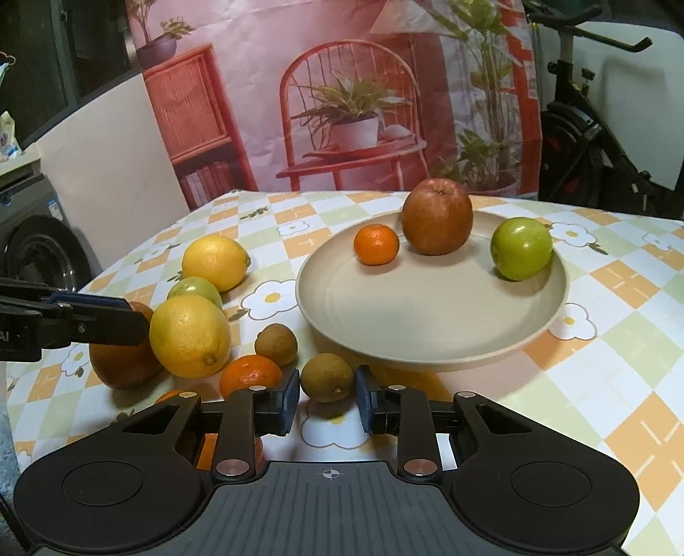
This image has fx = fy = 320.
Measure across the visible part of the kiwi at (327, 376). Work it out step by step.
True size ≈ 2.5 cm
Opposite edges: (327, 353), (327, 402)
Size in the image = 402 − 353 = 49 px
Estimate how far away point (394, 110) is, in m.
0.80
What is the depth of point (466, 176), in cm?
94.5
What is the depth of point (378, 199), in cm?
41.8
